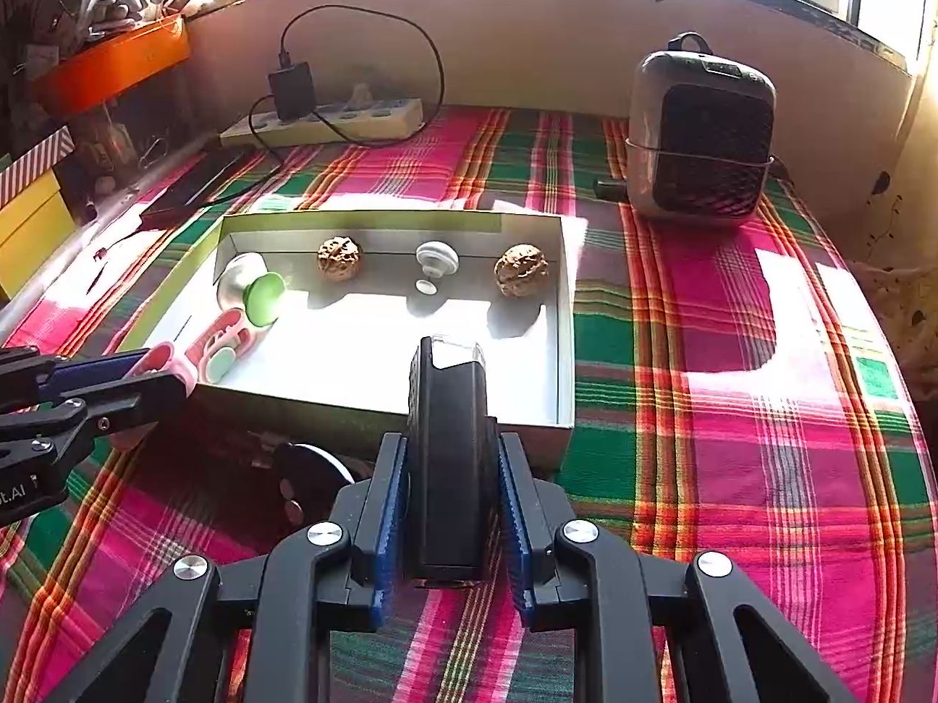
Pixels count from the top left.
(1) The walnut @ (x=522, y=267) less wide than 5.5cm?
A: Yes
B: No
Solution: A
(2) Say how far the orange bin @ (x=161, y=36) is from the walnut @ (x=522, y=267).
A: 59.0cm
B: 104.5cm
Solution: A
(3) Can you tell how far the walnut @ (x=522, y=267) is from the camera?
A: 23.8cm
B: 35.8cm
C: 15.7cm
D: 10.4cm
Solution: A
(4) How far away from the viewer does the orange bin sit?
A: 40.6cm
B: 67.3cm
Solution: A
